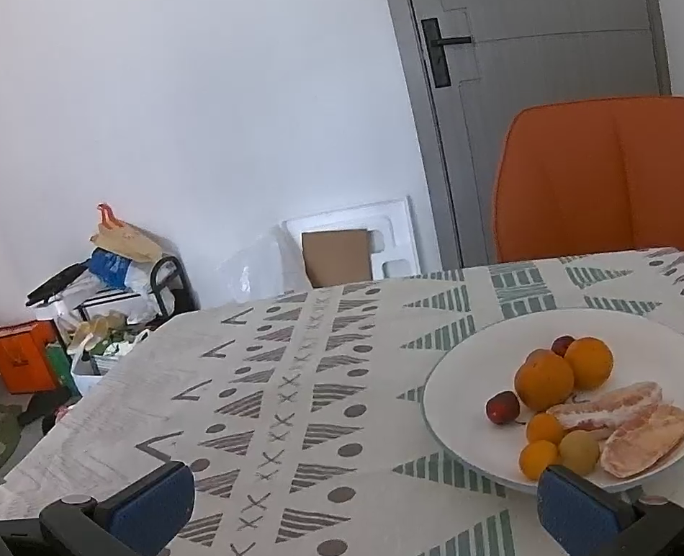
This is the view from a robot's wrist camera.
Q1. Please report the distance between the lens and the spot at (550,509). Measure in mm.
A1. 109 mm

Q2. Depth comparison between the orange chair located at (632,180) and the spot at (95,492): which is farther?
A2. the orange chair located at (632,180)

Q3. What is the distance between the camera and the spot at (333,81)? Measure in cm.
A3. 174.4 cm

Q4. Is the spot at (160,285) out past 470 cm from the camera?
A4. no

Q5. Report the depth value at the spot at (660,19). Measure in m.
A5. 1.395 m

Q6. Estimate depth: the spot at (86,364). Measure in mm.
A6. 1878 mm

